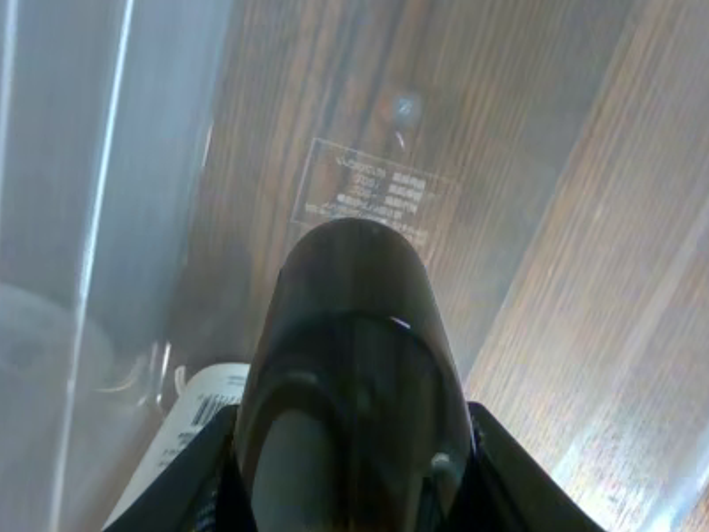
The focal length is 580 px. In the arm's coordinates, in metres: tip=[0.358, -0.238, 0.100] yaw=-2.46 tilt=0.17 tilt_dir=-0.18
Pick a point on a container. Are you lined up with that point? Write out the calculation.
Container: at (594, 94)
Where the gripper would land: (393, 232)
Offset right in the image ≈ 0.060 m
Offset up in the image ≈ 0.048 m
Image right, in the arm's axes = (cos(yaw), sin(yaw)) = (cos(-2.46), sin(-2.46)) = (-0.777, -0.630)
Image up, in the arm's axes = (-sin(yaw), cos(yaw)) = (0.630, -0.777)
Move = offset right × image right + offset up × image up = 0.060 × (-0.777, -0.630) + 0.048 × (0.630, -0.777) = (-0.016, -0.075) m
Target = tip + move = (0.358, -0.238) + (-0.016, -0.075) = (0.342, -0.313) m
Distance to move = √((-0.016)² + (-0.075)²) = 0.077 m
Lined up (within 0.02 m)? 0.077 ≥ 0.02, so no
